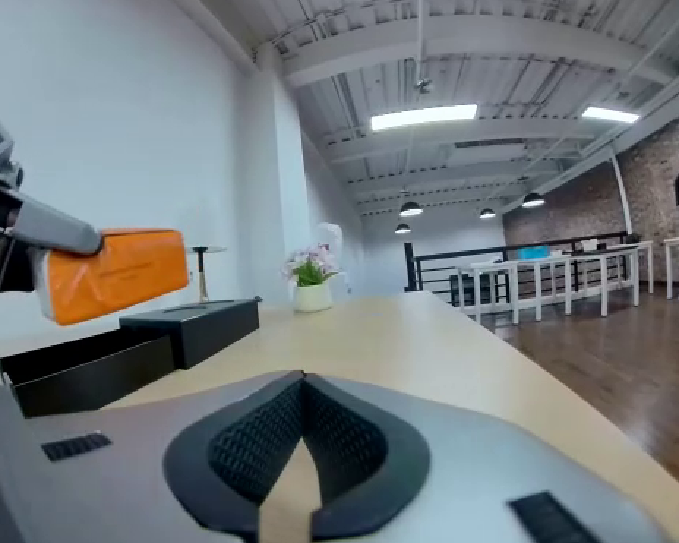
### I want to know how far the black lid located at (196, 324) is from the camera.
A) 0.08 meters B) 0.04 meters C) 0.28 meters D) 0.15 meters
C

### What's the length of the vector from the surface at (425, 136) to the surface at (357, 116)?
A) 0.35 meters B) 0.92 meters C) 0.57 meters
B

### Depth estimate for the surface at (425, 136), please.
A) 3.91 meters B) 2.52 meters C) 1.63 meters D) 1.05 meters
B

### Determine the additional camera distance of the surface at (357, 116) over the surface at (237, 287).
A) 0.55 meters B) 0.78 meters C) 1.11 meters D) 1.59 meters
C

